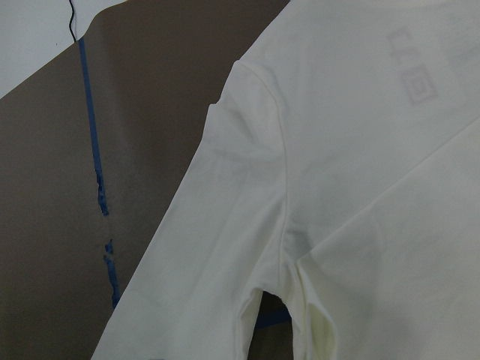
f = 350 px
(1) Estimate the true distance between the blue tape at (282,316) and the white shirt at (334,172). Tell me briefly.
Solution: ~11.9 centimeters
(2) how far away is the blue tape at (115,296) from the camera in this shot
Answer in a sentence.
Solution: I'd estimate 34.7 centimeters.
